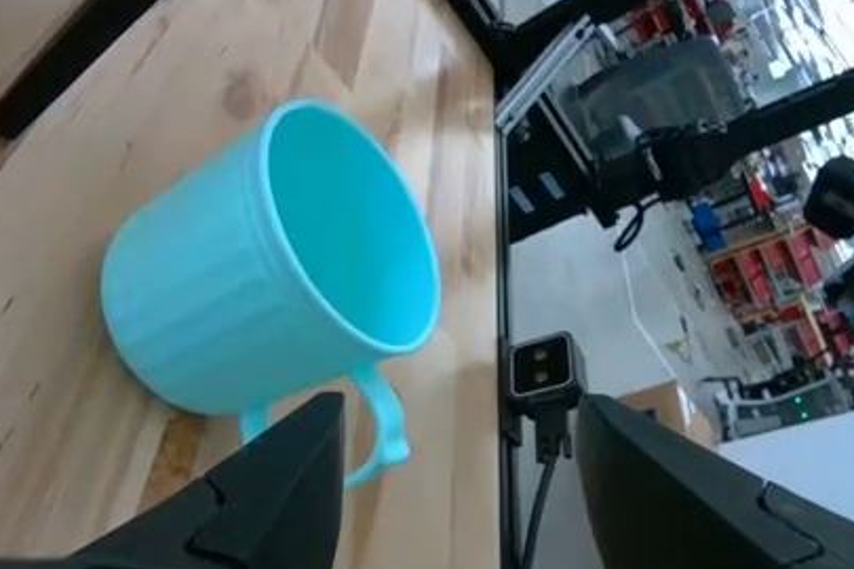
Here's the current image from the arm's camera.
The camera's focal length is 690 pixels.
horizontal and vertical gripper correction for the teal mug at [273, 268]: left by 4.8 cm / up by 0.2 cm
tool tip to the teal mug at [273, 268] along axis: 8.3 cm
